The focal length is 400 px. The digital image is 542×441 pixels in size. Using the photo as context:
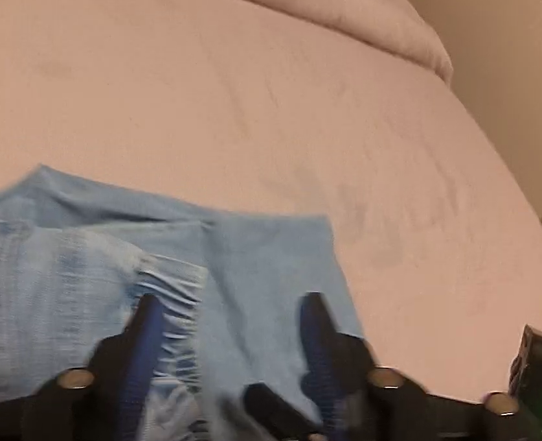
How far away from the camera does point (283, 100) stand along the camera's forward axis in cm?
44.8

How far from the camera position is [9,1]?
1.098 ft

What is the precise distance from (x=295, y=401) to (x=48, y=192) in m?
0.196

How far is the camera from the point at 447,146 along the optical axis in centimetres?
61.0

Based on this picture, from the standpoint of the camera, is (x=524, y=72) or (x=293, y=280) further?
(x=524, y=72)

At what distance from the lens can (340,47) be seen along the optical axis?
0.653 metres

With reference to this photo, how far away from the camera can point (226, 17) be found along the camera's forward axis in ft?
1.728

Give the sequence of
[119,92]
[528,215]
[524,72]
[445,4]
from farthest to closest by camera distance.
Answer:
[445,4] > [524,72] > [528,215] > [119,92]

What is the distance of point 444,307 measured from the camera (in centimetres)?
36.3

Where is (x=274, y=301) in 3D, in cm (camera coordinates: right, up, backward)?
(0.3, -5.4, -26.5)

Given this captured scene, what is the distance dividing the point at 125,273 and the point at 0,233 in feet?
0.253

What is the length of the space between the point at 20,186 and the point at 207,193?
0.146m

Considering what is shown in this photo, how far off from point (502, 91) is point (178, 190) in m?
1.127

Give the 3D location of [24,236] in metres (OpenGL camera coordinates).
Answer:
(-0.136, -0.010, -0.192)

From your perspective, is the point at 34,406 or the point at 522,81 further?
the point at 522,81

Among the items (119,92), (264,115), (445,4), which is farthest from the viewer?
(445,4)

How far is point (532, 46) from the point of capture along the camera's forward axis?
35.80 inches

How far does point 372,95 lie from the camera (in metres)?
0.581

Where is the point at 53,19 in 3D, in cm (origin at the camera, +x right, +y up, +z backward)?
(-23.6, 22.0, -35.1)

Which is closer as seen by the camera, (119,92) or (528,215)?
(119,92)

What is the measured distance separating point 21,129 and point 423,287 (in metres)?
0.378

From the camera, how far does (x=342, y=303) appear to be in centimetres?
30.2

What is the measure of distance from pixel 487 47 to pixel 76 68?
121.2 cm
